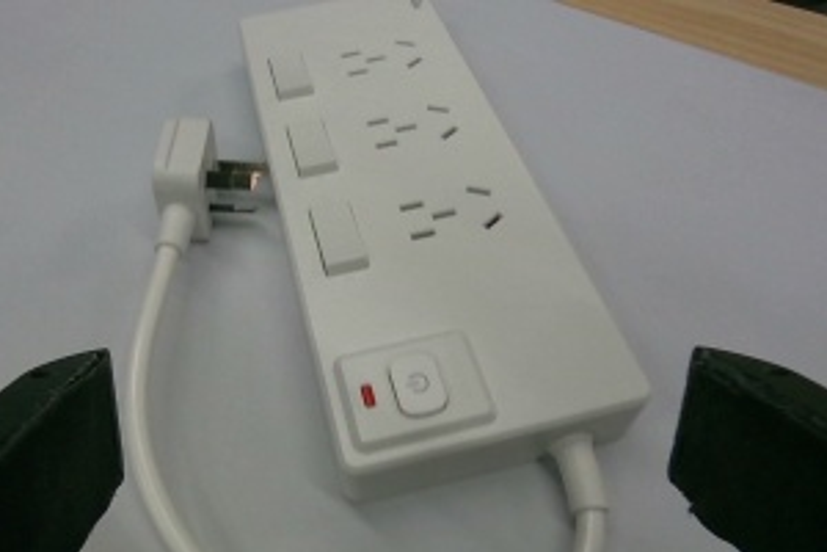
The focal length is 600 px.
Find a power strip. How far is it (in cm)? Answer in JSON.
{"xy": [478, 365], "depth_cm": 16.6}
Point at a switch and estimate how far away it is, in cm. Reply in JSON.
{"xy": [288, 64], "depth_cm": 24.2}
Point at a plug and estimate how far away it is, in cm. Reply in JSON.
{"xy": [194, 175], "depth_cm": 20.4}
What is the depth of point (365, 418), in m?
0.158
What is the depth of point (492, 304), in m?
0.177
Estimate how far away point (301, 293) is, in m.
0.185
